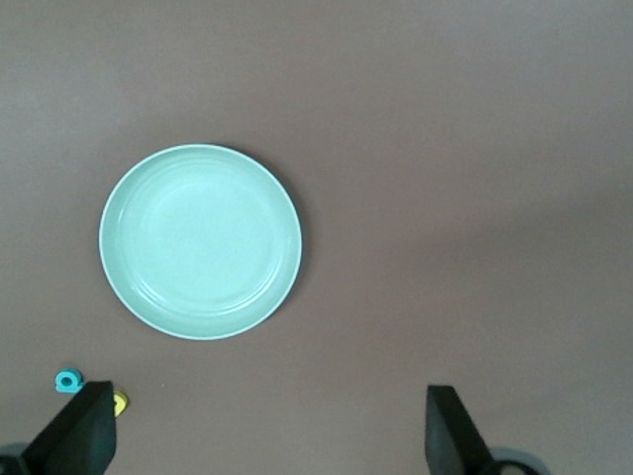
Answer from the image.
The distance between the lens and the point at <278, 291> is 547mm.
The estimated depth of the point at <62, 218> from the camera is 541mm.
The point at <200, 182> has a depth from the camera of 532mm.
